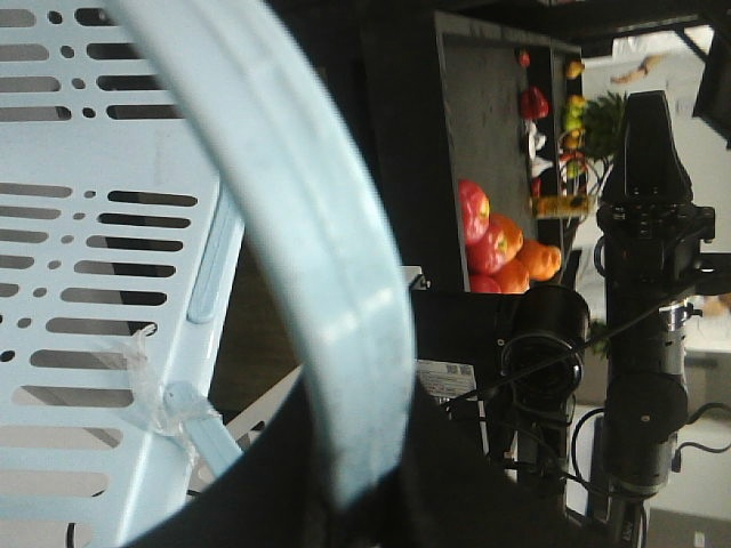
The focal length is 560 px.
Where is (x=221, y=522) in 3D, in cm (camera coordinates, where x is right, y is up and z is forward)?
(-1.4, -2.9, 6.1)

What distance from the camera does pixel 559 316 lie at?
474mm

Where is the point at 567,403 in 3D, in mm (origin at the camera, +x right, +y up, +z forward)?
(177, -125, 466)

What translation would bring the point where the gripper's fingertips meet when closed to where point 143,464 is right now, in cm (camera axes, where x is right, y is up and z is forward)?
(-7.6, -4.8, 8.8)

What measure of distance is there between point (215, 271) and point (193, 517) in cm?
20.6

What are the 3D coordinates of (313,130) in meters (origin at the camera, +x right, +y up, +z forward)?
(-0.005, 0.015, 0.069)

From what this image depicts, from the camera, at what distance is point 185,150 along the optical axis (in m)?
0.31

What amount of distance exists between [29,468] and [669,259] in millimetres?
370

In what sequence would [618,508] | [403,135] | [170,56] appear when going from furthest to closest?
[403,135] → [618,508] → [170,56]

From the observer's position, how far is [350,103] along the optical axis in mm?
840

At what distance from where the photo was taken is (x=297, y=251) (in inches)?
2.71

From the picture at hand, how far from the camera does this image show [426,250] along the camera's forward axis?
0.84 m

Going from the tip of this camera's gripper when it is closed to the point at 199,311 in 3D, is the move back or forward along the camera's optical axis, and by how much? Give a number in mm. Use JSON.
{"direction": "forward", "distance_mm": 126}

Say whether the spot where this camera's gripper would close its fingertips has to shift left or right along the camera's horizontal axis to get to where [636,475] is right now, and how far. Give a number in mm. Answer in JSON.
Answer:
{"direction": "right", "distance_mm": 200}

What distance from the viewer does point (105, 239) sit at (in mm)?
276

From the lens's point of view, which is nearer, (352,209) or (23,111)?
(352,209)

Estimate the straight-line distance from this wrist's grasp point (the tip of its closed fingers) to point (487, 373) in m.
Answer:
0.42

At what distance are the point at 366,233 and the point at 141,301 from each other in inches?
8.47

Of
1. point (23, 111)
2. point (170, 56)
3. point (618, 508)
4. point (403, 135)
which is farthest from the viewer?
point (403, 135)

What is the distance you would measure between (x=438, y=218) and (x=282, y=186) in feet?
2.51

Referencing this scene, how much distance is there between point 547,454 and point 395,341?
1.494ft

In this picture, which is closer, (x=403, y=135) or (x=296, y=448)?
(x=296, y=448)

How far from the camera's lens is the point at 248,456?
0.08 metres

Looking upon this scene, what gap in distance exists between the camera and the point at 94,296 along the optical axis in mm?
254

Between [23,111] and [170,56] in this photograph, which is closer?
[170,56]

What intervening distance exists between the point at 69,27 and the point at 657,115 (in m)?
0.35

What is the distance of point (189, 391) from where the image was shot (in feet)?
0.74
